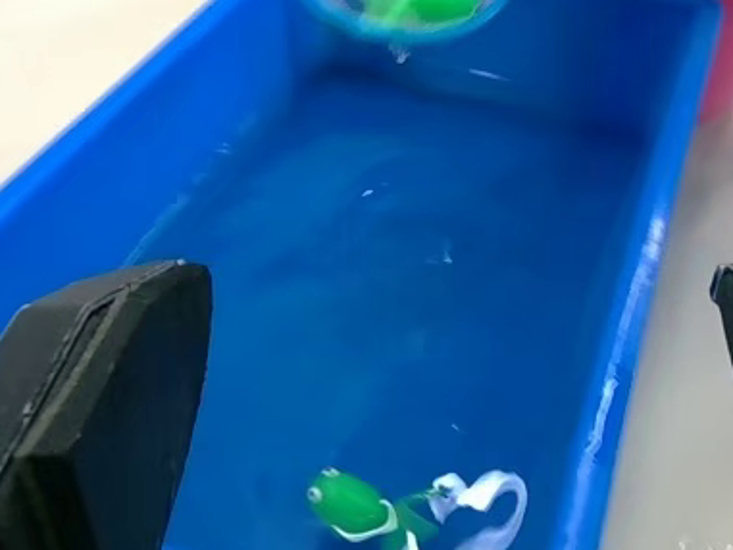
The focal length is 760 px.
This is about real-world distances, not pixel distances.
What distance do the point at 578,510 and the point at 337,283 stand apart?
15.1 centimetres

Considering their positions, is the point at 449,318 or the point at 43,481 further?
the point at 449,318

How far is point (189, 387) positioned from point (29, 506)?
0.106 ft

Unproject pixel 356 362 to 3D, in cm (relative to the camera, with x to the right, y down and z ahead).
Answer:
(-0.3, 3.1, 26.7)

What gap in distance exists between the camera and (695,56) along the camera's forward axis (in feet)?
0.947

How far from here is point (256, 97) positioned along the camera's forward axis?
0.355 metres

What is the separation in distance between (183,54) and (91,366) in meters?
0.251

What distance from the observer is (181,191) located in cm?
32.7

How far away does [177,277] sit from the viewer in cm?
8.6

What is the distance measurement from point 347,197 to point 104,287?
25.4 cm

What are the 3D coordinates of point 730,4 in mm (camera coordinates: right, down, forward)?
(154, -114, 315)

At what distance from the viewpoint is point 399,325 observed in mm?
277

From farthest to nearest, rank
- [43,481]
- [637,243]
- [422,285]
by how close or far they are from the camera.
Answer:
[422,285]
[637,243]
[43,481]

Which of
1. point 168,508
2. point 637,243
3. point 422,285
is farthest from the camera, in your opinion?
point 422,285

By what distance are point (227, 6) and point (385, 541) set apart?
218 mm

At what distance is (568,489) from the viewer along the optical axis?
0.173m

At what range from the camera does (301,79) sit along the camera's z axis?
37.4cm

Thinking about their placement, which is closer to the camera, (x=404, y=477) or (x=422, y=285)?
(x=404, y=477)

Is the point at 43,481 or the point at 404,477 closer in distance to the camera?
the point at 43,481

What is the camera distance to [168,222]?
1.050 feet

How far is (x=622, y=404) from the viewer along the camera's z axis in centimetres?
18.8

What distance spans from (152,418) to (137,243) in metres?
0.243

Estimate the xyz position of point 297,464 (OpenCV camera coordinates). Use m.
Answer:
(-0.022, 0.059, 0.237)
